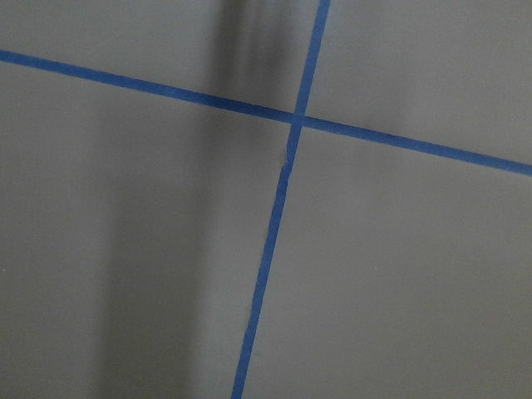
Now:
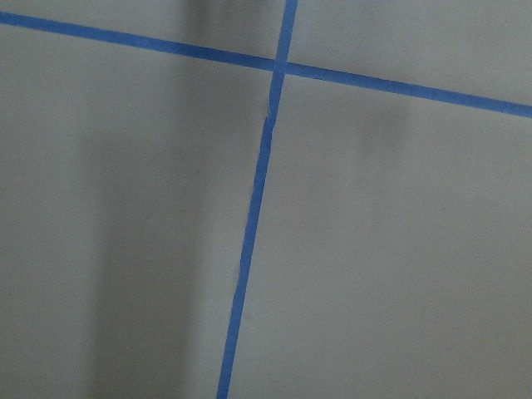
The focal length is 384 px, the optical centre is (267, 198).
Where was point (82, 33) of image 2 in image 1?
[114, 81]
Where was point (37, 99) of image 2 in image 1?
[68, 140]
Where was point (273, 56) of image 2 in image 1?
[292, 110]
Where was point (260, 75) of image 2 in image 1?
[279, 126]
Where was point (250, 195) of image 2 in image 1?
[265, 238]
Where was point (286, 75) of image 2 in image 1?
[303, 127]
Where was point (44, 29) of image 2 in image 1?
[78, 76]
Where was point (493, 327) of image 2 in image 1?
[491, 372]
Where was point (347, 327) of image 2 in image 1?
[353, 368]
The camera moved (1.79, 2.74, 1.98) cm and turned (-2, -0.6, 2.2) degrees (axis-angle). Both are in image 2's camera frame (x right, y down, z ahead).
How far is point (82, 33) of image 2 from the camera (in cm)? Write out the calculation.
Same point in image 1: (114, 81)
Lens distortion: small
Without the rotation = (114, 81) rotated by (2, 0.6, -2.2) degrees = (112, 73)
Parallax in y = 73 - 33 = 40 px
Pixels from centre = 73 - 198 = -125 px
Depth = (focal length * move down - pixels from centre * move ahead) / parallax = (384 * 2.74 - (-125) * 1.98) / 40 = (1052.16 - (-247.5)) / 40 = 1299.66 / 40 = 32.5 cm
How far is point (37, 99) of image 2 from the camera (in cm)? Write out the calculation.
Same point in image 1: (68, 140)
Lens distortion: small
Without the rotation = (68, 140) rotated by (2, 0.6, -2.2) degrees = (70, 134)
Parallax in y = 134 - 99 = 35 px
Pixels from centre = 134 - 198 = -64 px
Depth = (focal length * move down - pixels from centre * move ahead) / parallax = (384 * 2.74 - (-64) * 1.98) / 35 = (1052.16 - (-126.72)) / 35 = 1178.88 / 35 = 33.7 cm
